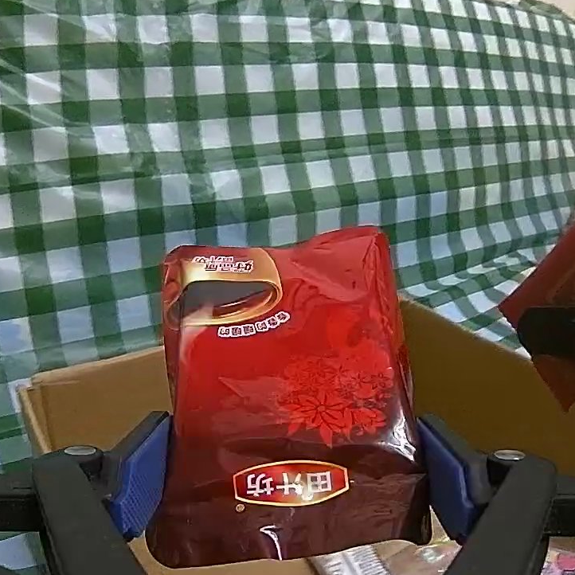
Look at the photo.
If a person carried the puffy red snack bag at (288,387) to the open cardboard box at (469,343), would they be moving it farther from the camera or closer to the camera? farther
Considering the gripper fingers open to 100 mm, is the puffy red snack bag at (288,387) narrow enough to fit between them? yes
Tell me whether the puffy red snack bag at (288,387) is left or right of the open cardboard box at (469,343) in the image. left
